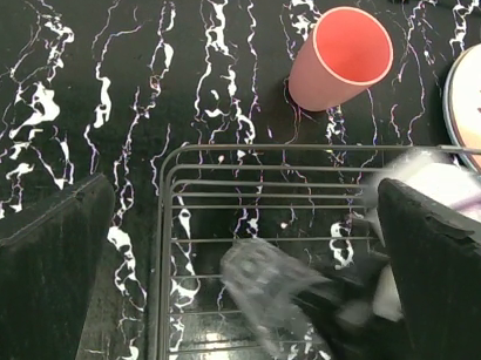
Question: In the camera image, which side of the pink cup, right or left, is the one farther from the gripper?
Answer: Right.

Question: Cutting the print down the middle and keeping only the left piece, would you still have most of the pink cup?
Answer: No.

